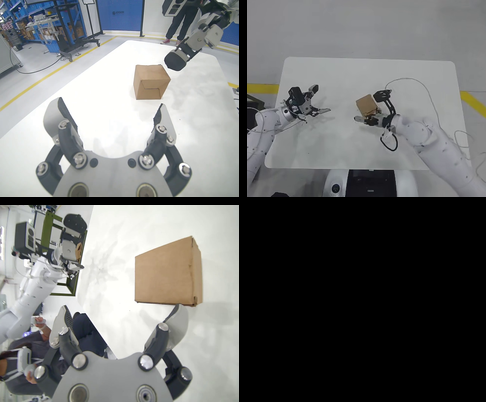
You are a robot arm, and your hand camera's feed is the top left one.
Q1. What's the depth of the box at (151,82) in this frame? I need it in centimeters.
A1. 24.2 cm

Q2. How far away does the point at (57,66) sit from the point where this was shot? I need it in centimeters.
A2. 180.6 cm

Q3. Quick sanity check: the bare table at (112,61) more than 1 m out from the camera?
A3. no

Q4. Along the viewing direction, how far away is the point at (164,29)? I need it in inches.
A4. 93.5 in

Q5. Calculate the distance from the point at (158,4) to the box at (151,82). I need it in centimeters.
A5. 314.0 cm

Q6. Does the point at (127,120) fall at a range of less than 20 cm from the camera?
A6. no

